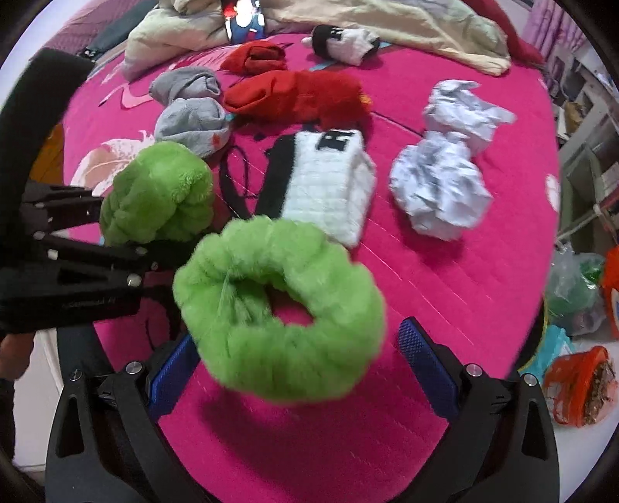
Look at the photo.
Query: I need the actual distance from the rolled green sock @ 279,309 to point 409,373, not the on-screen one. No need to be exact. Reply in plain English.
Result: Just about 9cm.
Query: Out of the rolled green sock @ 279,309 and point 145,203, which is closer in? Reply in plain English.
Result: Point 145,203 is in front.
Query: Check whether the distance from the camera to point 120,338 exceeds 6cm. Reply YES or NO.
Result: YES
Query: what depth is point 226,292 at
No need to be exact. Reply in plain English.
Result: Looks like 9cm.
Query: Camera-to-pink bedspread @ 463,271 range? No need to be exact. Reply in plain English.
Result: It's roughly 13cm from the lens.
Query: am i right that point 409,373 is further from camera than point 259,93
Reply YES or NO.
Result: NO
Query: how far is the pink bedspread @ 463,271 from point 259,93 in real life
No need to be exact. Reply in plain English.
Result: About 20cm.
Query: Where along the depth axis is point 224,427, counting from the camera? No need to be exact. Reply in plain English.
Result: It's roughly 12cm from the lens.
